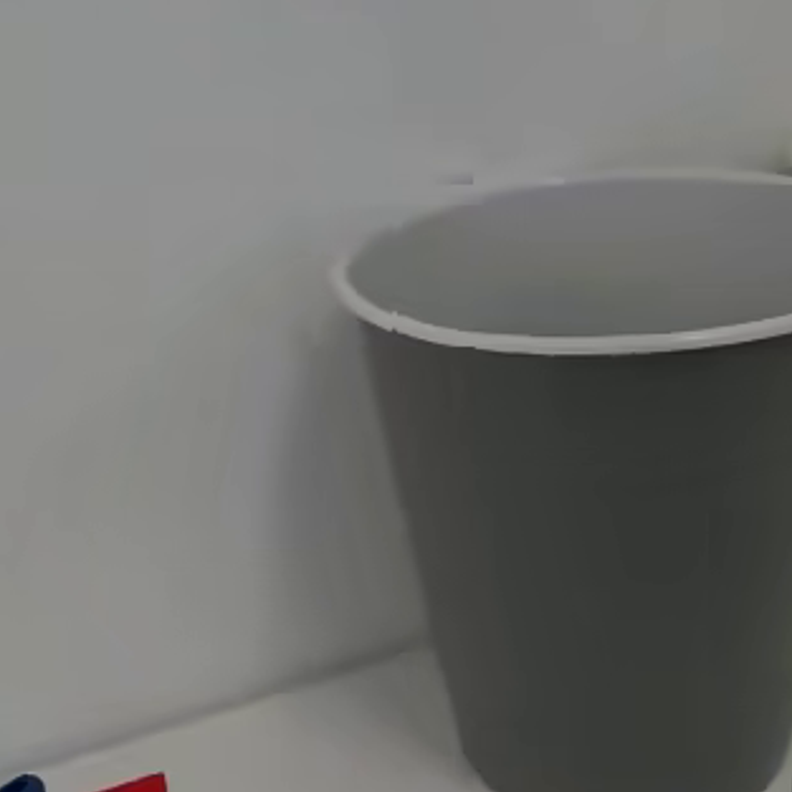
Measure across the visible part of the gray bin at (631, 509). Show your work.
Physical size ≈ 27.9 cm
Opposite edges: (484, 782), (656, 176)
Size in the image = √((656 - 484)² + (782 - 176)²) = 630 px
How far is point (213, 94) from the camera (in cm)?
39.0
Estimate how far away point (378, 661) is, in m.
0.530
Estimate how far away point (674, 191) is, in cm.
43.8
